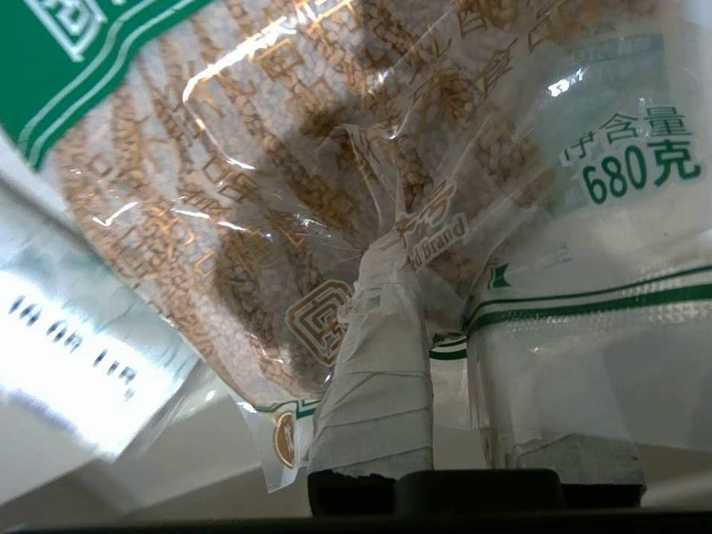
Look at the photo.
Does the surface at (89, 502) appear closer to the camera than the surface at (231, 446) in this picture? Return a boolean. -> false
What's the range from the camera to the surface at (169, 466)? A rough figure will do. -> 26 inches
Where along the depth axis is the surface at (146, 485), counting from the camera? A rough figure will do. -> 28 inches
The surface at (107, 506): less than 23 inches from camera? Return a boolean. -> false
